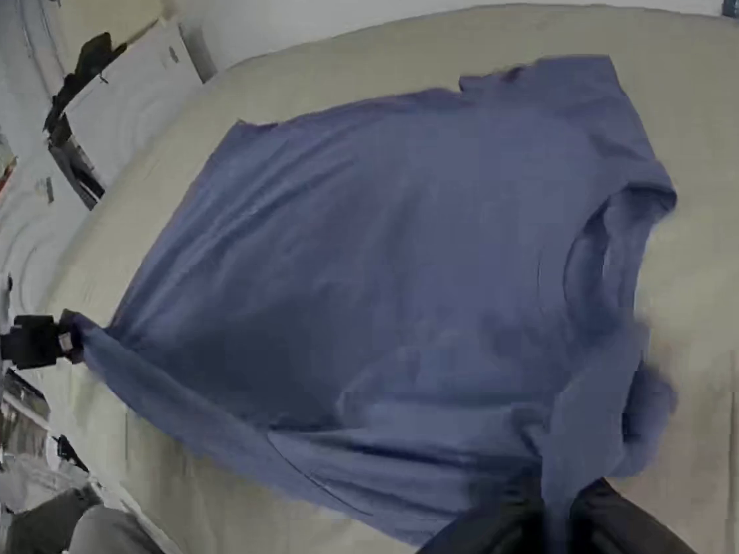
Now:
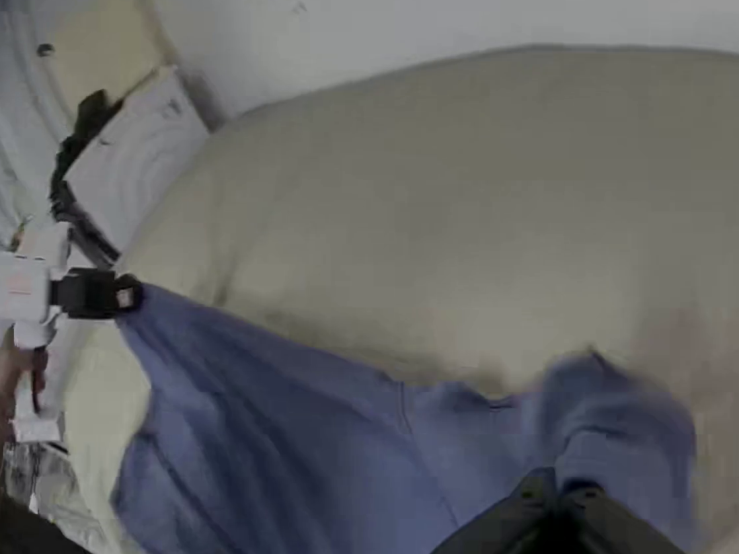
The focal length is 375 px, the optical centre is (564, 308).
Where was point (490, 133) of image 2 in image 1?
[483, 50]
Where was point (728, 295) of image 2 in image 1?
[678, 132]
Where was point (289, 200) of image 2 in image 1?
[299, 102]
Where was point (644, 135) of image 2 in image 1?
[612, 52]
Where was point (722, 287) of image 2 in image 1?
[674, 128]
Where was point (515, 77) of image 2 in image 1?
[502, 21]
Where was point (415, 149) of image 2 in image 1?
[418, 62]
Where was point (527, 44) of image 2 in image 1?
[512, 3]
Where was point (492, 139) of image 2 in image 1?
[485, 54]
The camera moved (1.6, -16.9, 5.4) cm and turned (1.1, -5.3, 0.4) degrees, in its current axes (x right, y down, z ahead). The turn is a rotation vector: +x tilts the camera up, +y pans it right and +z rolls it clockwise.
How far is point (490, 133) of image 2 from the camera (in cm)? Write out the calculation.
In image 1: (483, 50)
Lens distortion: too large to triangulate
Estimated depth ≈ 47.6 cm
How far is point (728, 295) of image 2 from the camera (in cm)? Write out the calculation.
In image 1: (678, 132)
Lens distortion: too large to triangulate
Estimated depth ≈ 29.4 cm
